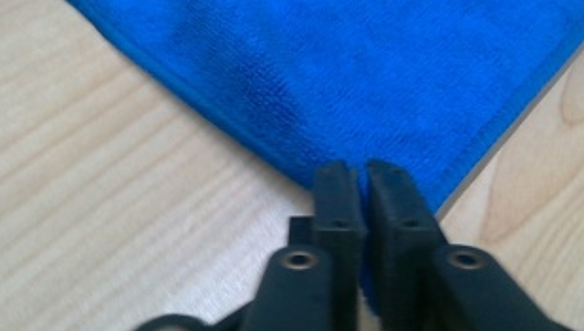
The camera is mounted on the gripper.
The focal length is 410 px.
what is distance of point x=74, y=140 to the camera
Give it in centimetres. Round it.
About 14 centimetres.
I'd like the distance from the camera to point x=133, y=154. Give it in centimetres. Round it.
About 14 centimetres.
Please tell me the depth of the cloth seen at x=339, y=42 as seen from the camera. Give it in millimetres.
About 152 millimetres.
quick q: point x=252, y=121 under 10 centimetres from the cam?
No.
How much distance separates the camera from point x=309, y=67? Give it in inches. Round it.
About 6 inches.
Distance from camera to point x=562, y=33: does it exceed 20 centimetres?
No.
